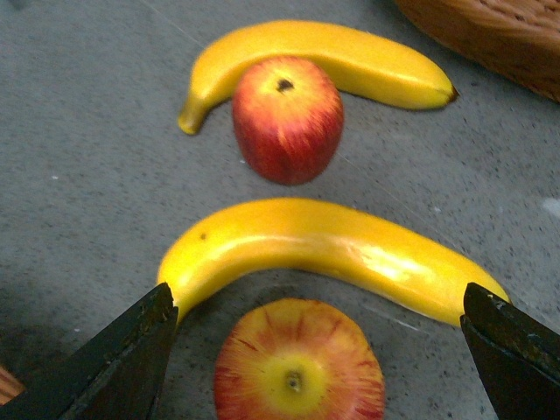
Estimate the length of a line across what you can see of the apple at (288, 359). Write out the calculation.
Real size ≈ 6.3 cm
Edges: (217, 359), (375, 359)
Size in the image = 375 - 217 = 158 px
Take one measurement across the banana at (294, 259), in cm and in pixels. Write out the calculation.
Real size ≈ 16.2 cm
Edges: (164, 257), (475, 263)
Size in the image = √((475 - 164)² + (263 - 257)²) = 311 px
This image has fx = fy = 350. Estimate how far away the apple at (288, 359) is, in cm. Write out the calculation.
Distance from the camera = focal length × real size / size in the image = 350 × 6.3 / 158 = 14.0 cm
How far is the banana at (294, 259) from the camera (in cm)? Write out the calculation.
Distance from the camera = focal length × real size / size in the image = 350 × 16.2 / 311 = 18.2 cm
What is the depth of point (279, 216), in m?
0.185
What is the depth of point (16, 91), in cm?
28.6
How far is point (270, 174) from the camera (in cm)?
21.9
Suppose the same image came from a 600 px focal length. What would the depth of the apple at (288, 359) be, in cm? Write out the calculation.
Distance from the camera = focal length × real size / size in the image = 600 × 6.3 / 158 = 23.9 cm
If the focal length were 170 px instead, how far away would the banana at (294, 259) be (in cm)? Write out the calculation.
Distance from the camera = focal length × real size / size in the image = 170 × 16.2 / 311 = 8.9 cm
